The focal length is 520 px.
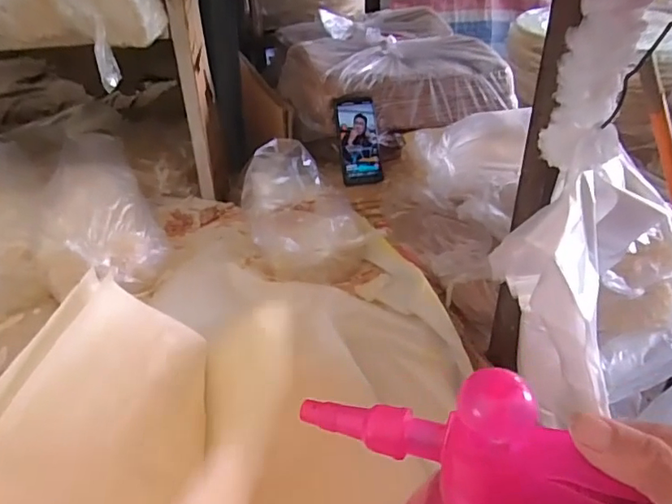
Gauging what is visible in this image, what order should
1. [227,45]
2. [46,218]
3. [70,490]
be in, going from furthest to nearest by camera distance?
[227,45]
[46,218]
[70,490]

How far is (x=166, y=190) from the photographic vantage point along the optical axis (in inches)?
40.36

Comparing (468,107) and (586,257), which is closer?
(586,257)

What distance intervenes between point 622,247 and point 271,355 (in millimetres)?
333

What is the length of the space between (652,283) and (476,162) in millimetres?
459

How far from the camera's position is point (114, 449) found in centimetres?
42.9

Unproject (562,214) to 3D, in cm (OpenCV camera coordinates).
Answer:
(17.1, -2.9, 39.0)

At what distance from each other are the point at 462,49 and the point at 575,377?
937 mm

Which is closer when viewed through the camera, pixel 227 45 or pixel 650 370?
pixel 650 370

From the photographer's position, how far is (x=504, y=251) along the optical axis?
434mm

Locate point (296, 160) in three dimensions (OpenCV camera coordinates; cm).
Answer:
(-6.9, -15.9, 89.8)

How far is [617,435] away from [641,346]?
477 mm

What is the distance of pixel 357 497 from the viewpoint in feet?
1.349

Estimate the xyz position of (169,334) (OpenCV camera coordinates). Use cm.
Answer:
(-17.9, 8.9, 55.5)

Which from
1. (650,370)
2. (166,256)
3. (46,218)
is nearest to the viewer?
(650,370)

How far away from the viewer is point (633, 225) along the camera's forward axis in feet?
1.449

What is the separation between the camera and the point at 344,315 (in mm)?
697

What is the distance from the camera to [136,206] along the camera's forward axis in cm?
75.9

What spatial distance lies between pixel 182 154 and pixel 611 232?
868 millimetres

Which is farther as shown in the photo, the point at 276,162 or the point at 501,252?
the point at 276,162

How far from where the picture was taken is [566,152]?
40.0cm

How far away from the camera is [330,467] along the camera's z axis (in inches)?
16.53

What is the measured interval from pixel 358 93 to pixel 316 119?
93 mm
